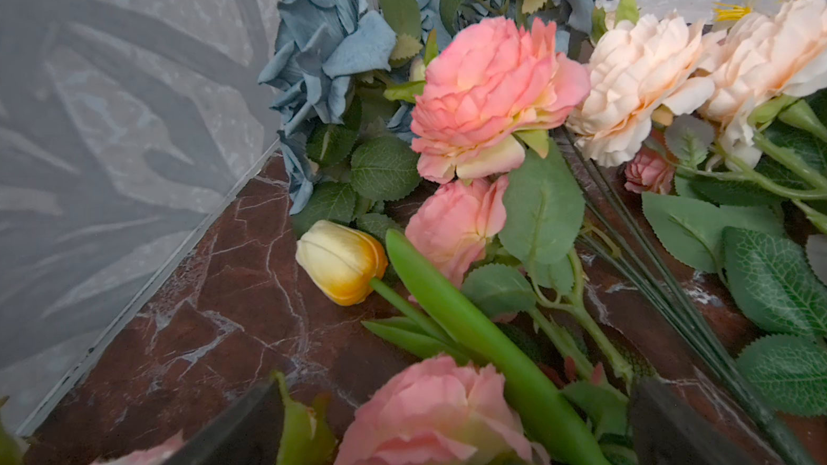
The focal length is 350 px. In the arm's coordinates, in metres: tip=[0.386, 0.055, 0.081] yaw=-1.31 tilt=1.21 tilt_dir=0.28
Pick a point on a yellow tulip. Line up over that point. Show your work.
Yellow tulip: at (339, 255)
Going straight down, the gripper lands at: (457, 409)
Offset right in the picture ≈ -0.053 m
Offset up in the picture ≈ 0.064 m
Picture right, in the arm's axes = (cos(yaw), sin(yaw)) = (cos(-1.31), sin(-1.31)) = (0.258, -0.966)
Picture up, in the arm's axes = (-sin(yaw), cos(yaw)) = (0.966, 0.258)
Move = offset right * picture right + offset up * picture up = -0.053 * (0.258, -0.966) + 0.064 * (0.966, 0.258) = (0.048, 0.068) m
New position = tip + move = (0.386, 0.055) + (0.048, 0.068) = (0.434, 0.123) m
Length of the move = sqrt(0.048^2 + 0.068^2) = 0.083 m
Lined up already (within 0.02 m)? 0.083 >= 0.02, so no
